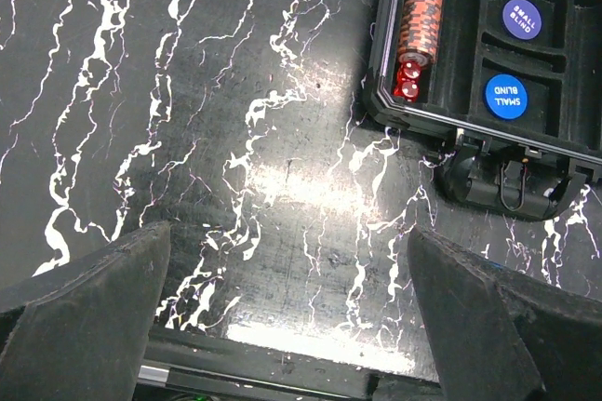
<question>Check: the blue disc at <504, 90> lies to the left of the end effector? Return JSON.</question>
<answer>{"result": false}</answer>
<question>Distance from the jaw tips to the blue disc at <504, 90> along the approach axis? In centimetres, please. Return JSON.</question>
<answer>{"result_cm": 26.0}</answer>
